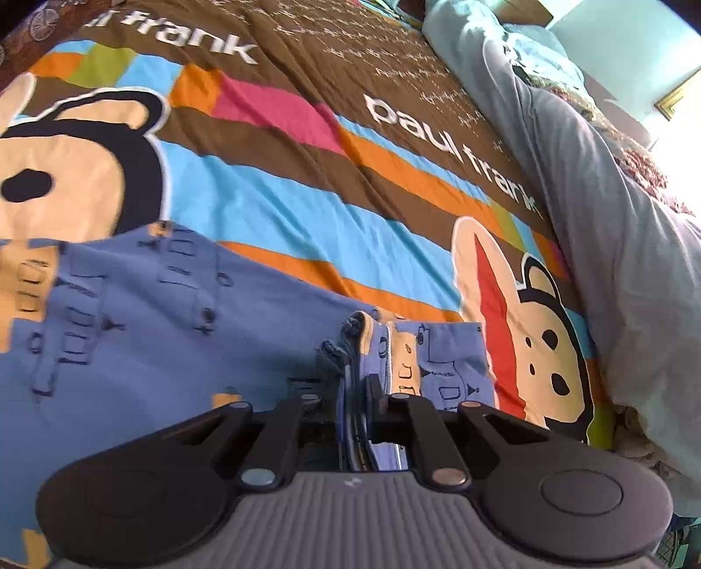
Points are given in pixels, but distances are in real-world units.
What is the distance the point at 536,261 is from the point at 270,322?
17.74 inches

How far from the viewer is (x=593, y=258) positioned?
0.454m

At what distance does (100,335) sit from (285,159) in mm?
215

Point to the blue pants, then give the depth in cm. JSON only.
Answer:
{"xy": [131, 332], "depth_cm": 14.5}

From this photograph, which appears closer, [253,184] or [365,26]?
[253,184]

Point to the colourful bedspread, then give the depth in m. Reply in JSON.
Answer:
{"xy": [306, 174], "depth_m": 0.276}

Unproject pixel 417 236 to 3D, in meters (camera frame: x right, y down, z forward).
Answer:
(0.065, -0.070, 0.323)

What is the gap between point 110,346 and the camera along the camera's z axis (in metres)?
0.134

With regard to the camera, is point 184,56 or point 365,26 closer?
point 184,56

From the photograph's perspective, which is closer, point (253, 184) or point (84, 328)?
point (84, 328)

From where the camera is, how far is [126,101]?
0.647 feet

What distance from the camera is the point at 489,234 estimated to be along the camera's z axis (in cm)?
40.9

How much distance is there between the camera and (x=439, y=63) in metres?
0.726

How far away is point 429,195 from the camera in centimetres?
37.3

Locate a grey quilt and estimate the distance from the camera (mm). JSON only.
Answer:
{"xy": [614, 218], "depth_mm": 408}

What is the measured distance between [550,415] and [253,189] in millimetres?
406

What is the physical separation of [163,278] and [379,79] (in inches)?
19.73

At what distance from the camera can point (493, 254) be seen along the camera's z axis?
0.393 meters

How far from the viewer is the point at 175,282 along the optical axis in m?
0.167

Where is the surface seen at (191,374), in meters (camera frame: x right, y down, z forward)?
(-0.085, 0.037, 0.153)
